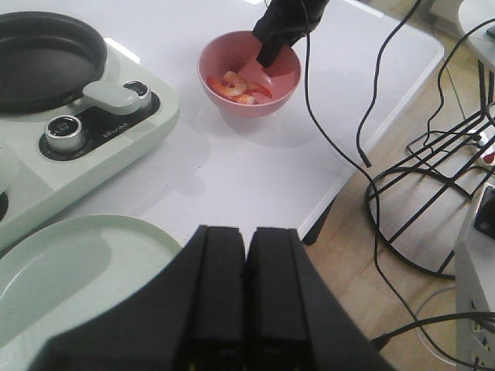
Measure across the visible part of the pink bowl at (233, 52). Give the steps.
Real size ≈ 13.5 cm
Edge pixels: (200, 56), (292, 93)
Size in the image = √((292 - 200)² + (93 - 56)²) = 99 px
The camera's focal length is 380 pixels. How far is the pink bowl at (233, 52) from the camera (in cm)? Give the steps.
Depth = focal length × real size / size in the image = 380 × 13.5 / 99 = 51.8 cm
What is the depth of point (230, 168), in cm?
46.4
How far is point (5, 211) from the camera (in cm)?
32.1
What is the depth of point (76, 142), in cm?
36.3
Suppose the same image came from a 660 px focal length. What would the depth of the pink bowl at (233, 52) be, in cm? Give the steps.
Depth = focal length × real size / size in the image = 660 × 13.5 / 99 = 90.0 cm
